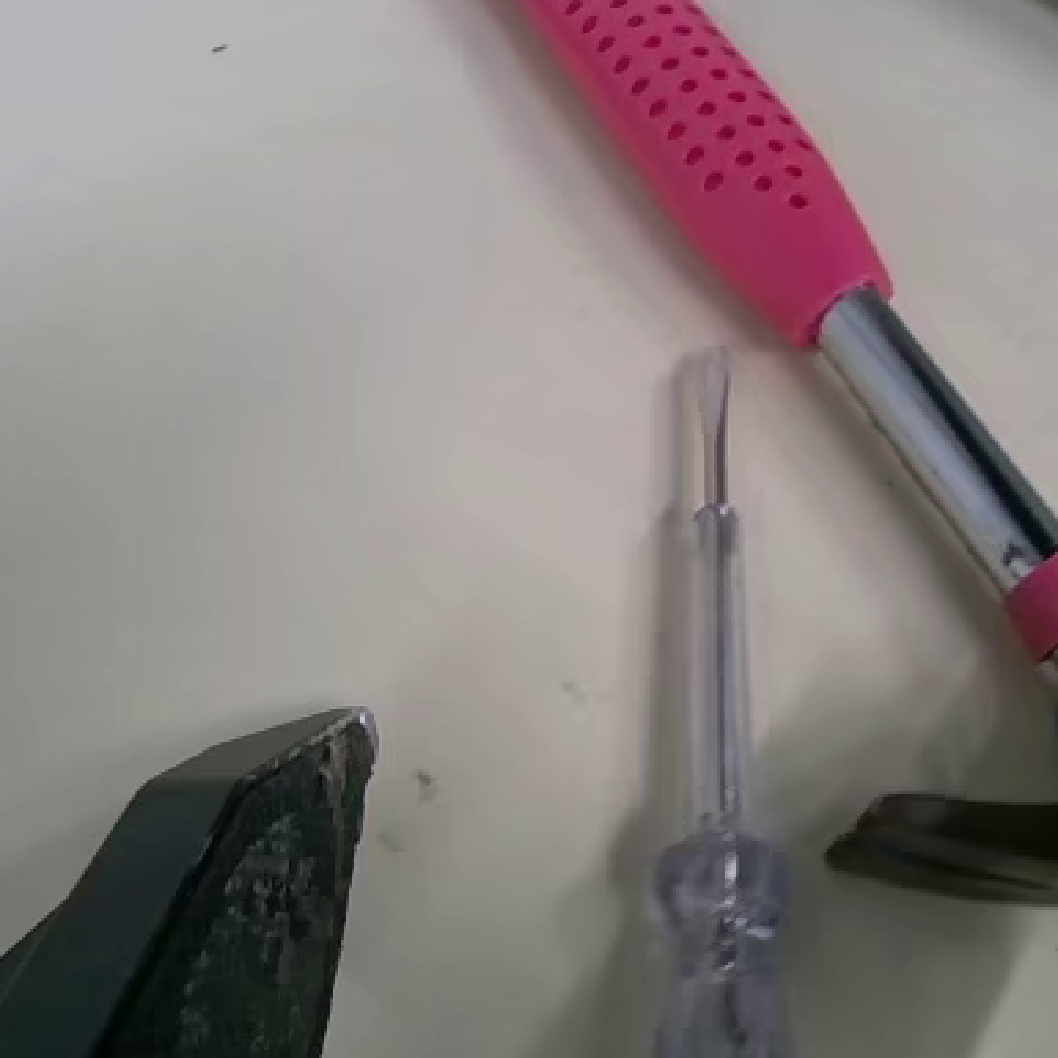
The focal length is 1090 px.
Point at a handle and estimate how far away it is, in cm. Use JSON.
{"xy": [726, 158], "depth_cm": 13.2}
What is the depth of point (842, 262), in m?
0.127
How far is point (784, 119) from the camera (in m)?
0.138
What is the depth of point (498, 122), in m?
0.148
